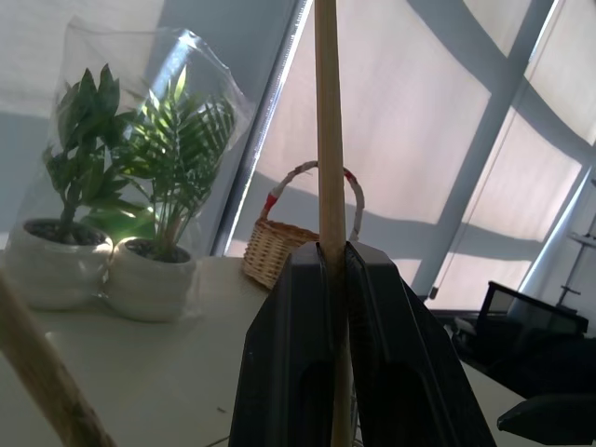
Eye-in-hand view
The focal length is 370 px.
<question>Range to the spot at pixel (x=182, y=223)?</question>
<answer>I'd say 46.4 cm.</answer>
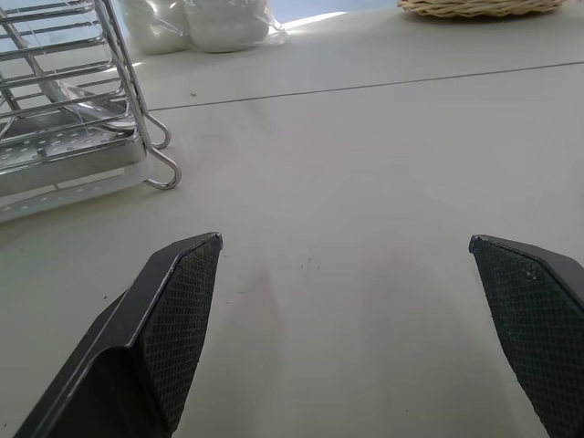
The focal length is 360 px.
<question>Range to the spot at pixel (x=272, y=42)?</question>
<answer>I'd say 43.1 cm.</answer>
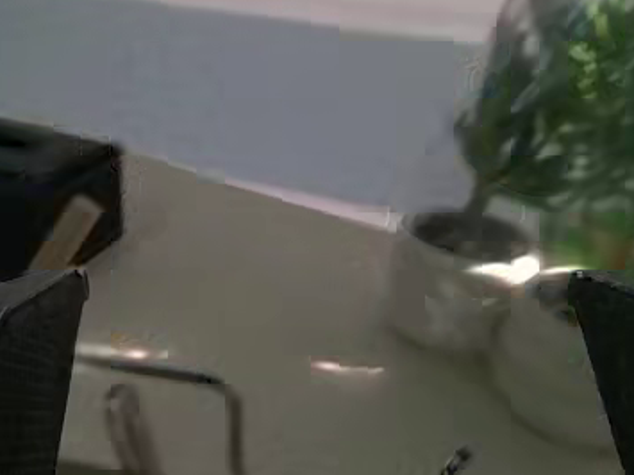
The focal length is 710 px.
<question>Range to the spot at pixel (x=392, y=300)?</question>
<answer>I'd say 50.3 cm.</answer>
